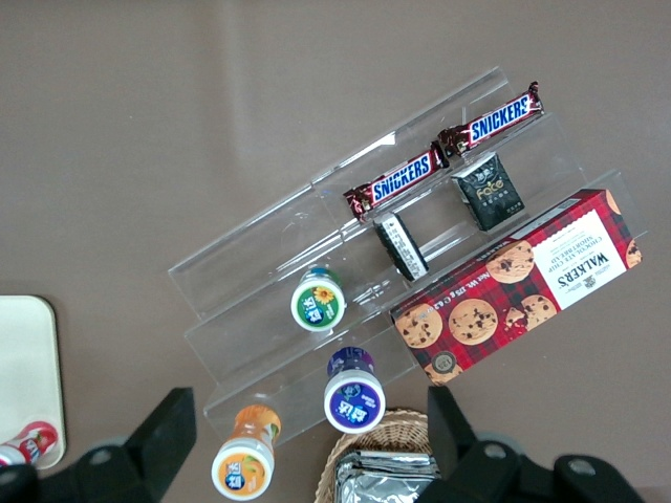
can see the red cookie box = yep
